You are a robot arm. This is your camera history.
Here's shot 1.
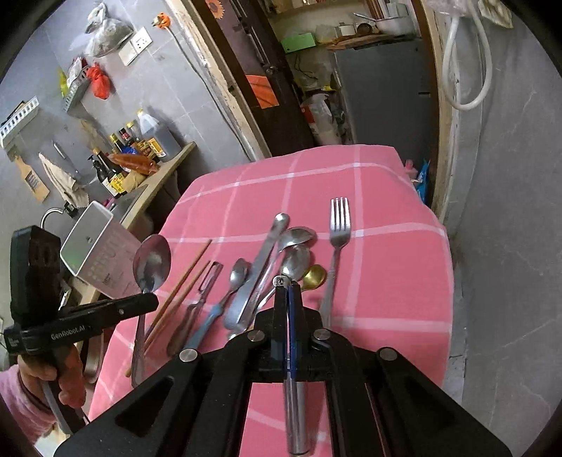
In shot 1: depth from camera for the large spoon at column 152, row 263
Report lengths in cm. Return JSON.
{"estimate_cm": 16.4}
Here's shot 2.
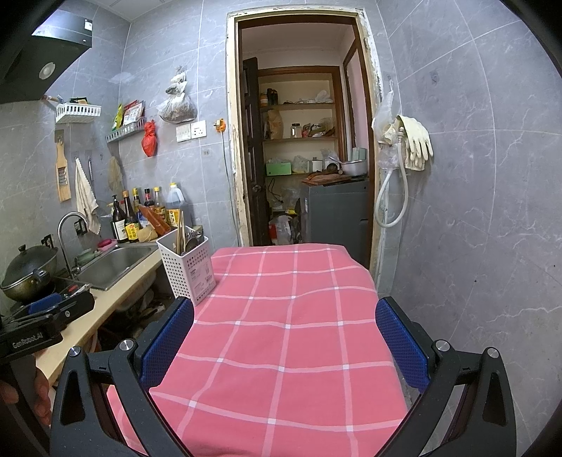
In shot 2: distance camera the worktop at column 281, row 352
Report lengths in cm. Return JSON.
{"estimate_cm": 33.4}
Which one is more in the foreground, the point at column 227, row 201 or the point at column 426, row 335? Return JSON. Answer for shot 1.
{"estimate": "point at column 426, row 335"}
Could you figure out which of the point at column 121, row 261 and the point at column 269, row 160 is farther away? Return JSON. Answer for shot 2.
{"estimate": "point at column 269, row 160"}
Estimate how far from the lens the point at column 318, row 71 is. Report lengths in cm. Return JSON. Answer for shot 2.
{"estimate_cm": 174.6}
